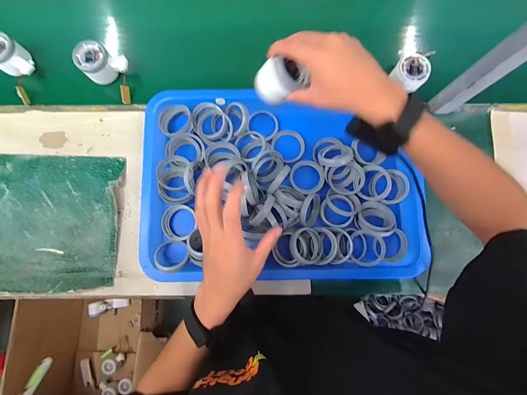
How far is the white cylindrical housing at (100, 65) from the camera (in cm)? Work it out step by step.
Edge pixels: (75, 46), (125, 73)
Physical size ≈ 10.8 cm
Apparent size = √((125 − 75)² + (73 − 46)²) = 57 px
Focal length ≈ 280 px
Distance from the camera = focal length × physical size / apparent size = 280 × 10.8 / 57 = 53.1 cm
